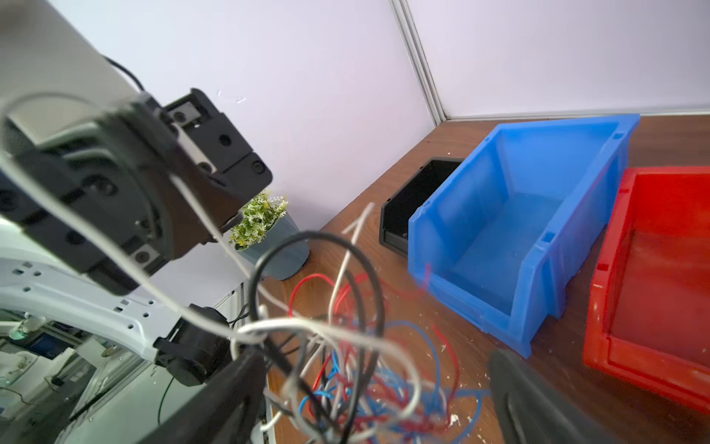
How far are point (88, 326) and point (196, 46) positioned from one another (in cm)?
49.2

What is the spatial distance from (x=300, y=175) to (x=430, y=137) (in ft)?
1.35

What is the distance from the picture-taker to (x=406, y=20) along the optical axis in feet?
2.14

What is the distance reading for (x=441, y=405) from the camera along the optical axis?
0.26 m

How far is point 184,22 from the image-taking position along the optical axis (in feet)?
1.58

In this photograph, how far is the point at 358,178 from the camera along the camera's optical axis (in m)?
0.73

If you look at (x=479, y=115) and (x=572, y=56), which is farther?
(x=479, y=115)

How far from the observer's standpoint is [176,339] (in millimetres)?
360

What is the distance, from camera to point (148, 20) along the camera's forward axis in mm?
461

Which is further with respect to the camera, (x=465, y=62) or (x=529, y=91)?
(x=465, y=62)

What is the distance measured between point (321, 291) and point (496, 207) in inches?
13.82

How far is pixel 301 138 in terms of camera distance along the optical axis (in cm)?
63.8

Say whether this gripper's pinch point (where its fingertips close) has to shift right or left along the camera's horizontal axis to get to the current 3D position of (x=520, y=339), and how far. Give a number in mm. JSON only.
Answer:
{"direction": "right", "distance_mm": 134}

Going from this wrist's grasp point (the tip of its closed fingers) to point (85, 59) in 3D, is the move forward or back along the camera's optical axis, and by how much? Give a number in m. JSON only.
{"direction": "forward", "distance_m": 0.031}

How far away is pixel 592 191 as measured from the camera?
8.99 inches

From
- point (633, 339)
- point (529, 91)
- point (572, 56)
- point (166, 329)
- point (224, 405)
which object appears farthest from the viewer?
point (529, 91)

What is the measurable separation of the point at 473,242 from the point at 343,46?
0.54 metres

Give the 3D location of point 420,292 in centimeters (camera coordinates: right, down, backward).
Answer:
(8.3, 9.8, -37.8)

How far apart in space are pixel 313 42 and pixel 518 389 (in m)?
0.70

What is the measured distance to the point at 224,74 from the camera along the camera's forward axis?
21.01 inches

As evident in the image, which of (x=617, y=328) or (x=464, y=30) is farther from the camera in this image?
(x=464, y=30)

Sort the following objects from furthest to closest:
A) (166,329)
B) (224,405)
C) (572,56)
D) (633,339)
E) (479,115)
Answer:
1. (479,115)
2. (572,56)
3. (166,329)
4. (633,339)
5. (224,405)

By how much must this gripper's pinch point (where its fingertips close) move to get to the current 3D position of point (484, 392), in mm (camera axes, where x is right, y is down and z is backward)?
(119, 110, -157)

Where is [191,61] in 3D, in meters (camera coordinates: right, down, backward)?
(-0.355, -0.308, -0.504)

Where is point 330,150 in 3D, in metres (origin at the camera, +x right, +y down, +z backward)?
(-0.095, -0.187, -0.678)

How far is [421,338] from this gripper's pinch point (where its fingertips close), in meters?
0.26

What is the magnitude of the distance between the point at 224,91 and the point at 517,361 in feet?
2.17
